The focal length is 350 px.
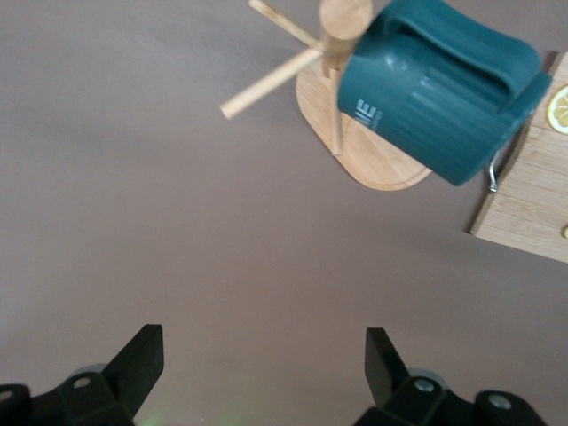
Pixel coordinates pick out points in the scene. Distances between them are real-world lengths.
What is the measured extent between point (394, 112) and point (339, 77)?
0.125 m

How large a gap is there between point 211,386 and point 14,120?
1.743ft

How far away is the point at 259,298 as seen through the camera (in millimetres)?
549

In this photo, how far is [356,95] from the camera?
210 mm

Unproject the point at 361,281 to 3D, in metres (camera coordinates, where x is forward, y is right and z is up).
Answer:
(0.521, 0.113, -0.099)

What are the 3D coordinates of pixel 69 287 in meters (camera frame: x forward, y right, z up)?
(0.581, -0.370, -0.121)

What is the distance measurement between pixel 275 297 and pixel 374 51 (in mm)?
422

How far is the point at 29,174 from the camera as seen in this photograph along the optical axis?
0.523 metres

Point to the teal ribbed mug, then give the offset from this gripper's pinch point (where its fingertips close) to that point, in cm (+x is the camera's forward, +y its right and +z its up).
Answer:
(439, 94), offset (2.0, 9.3, 12.8)

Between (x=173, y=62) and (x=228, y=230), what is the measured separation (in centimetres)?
24.2

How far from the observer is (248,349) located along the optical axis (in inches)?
22.89

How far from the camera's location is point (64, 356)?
0.630 m

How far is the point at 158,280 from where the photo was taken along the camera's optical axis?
55.8 centimetres

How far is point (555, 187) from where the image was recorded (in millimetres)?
439

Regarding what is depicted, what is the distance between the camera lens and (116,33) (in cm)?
44.8

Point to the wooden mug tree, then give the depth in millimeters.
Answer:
(336, 133), 303 millimeters

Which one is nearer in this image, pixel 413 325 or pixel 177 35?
pixel 177 35

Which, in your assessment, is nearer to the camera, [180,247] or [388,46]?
[388,46]

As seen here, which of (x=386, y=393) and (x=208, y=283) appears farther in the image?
(x=208, y=283)
